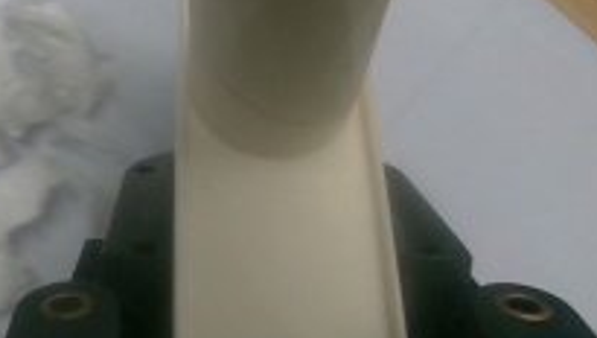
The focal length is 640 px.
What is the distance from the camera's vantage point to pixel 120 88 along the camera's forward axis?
0.555 feet

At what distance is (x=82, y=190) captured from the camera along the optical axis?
15.0 cm

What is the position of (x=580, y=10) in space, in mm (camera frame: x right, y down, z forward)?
(130, -74, 321)

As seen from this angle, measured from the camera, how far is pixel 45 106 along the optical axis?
156 millimetres

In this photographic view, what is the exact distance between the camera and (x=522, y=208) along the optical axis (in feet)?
0.713

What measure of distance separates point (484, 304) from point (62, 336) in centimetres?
4.7

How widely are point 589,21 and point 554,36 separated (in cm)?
5.3

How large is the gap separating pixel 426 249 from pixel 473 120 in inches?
5.76

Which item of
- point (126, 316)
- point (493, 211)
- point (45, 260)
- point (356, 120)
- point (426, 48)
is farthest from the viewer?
point (426, 48)

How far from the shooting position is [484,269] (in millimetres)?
197

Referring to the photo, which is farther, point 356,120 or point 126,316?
point 356,120

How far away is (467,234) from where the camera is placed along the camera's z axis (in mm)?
201

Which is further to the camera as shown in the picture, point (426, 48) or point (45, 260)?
point (426, 48)

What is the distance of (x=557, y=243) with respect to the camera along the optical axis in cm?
21.6

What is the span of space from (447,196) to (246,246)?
0.436ft

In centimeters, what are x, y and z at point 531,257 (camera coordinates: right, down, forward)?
(7.1, 2.8, 20.8)

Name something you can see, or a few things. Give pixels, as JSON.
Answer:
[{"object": "red knob", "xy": [289, 16]}]

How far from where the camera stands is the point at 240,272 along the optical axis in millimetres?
80
